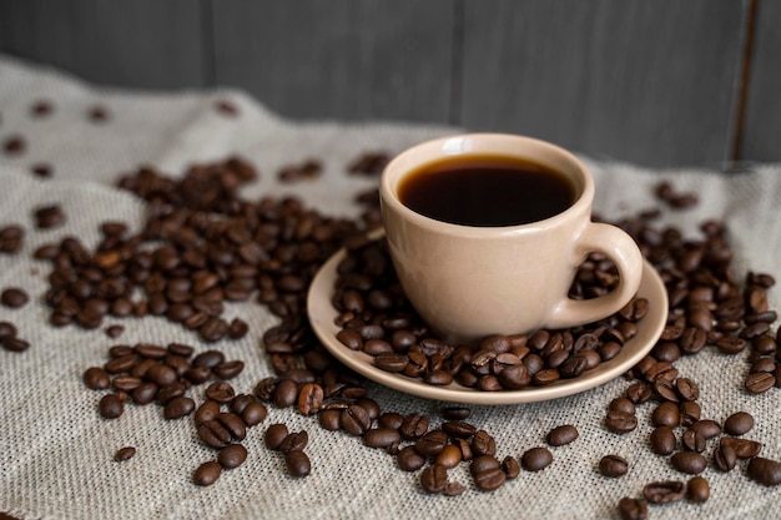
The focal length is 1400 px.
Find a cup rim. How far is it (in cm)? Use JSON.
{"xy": [457, 150], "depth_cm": 57.5}
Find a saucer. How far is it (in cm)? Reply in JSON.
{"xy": [474, 395], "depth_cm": 50.9}
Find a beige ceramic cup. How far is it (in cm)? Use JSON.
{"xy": [502, 256], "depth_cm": 51.5}
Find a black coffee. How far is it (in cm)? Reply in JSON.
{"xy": [487, 191], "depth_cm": 55.5}
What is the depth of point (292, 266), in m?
0.628
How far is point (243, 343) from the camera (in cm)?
58.4
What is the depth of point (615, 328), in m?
0.547
